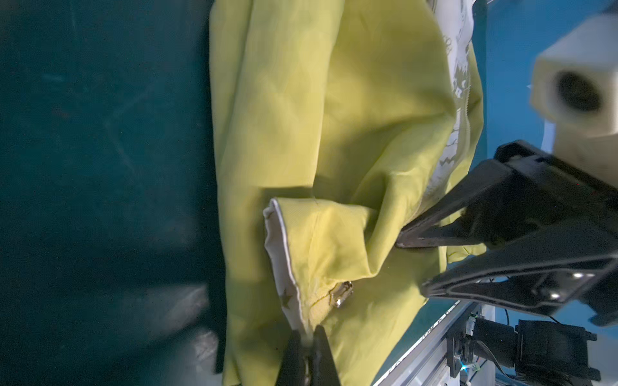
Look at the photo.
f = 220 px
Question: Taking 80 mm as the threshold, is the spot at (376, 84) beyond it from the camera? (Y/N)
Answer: Y

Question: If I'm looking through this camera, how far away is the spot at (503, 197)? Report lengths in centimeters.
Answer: Approximately 14.3 cm.

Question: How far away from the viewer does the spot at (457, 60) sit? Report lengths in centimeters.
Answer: It's roughly 20.6 cm from the lens.

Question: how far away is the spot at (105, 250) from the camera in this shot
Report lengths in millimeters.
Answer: 83 mm from the camera.

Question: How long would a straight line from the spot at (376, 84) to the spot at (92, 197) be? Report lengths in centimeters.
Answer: Approximately 16.4 cm.

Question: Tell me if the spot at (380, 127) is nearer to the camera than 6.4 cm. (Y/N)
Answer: N

